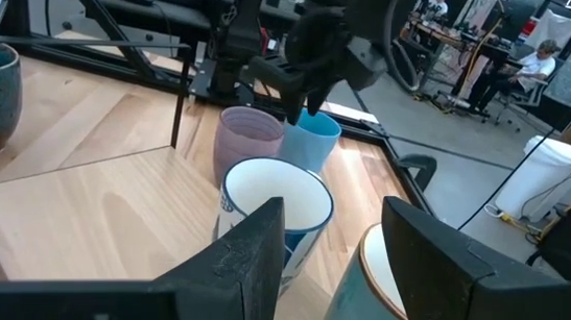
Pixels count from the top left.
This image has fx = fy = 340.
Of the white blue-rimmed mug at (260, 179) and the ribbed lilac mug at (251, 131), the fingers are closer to the white blue-rimmed mug.
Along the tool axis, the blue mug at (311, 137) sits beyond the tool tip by three hundred seventy-six millimetres.
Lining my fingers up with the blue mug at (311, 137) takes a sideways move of two millimetres left.
